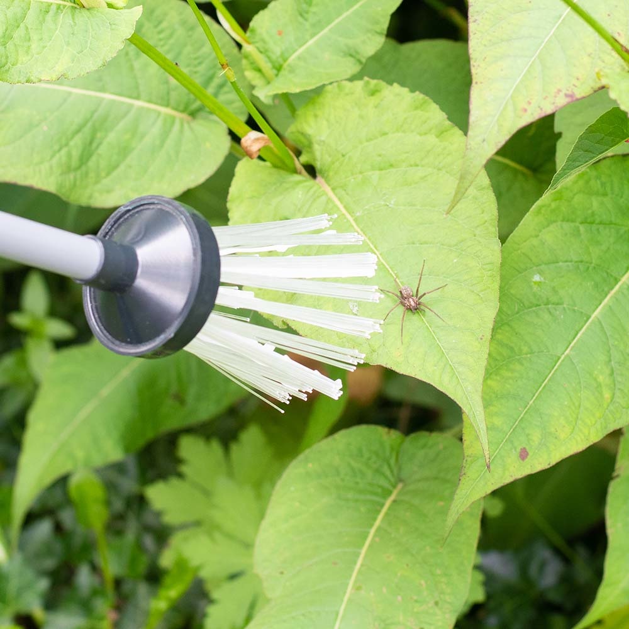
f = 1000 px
Question: Please report the distance between the lens and the spot at pixel (x=160, y=87).
1) 0.379 m
2) 0.179 m
Answer: 1) 0.379 m

Question: i need the depth for the metal brush head
1) 0.194 m
2) 0.273 m
Answer: 2) 0.273 m

Question: distance from camera to the small leaf located at (x=394, y=228)?
1) 1.418 m
2) 0.310 m
3) 0.145 m
4) 0.663 m
Answer: 2) 0.310 m

Question: What's the distance from my viewpoint to the green plant stem located at (x=202, y=95)?
1) 0.201 m
2) 0.336 m
Answer: 2) 0.336 m

Question: depth of the brown spider located at (x=411, y=300)
1) 0.077 m
2) 0.290 m
3) 0.150 m
Answer: 2) 0.290 m

